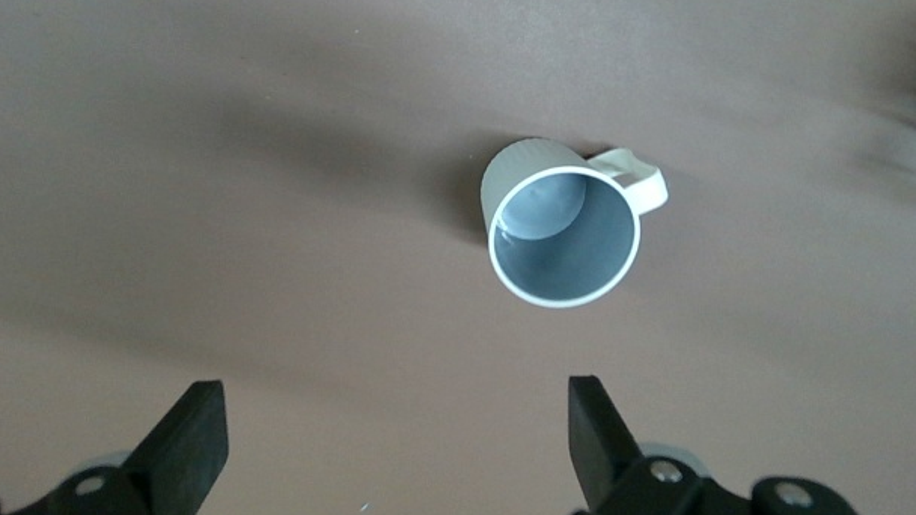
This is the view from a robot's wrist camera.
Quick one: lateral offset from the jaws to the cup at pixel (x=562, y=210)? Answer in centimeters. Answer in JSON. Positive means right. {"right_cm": 9.9}
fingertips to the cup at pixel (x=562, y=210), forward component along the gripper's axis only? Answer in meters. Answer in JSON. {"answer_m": 0.237}
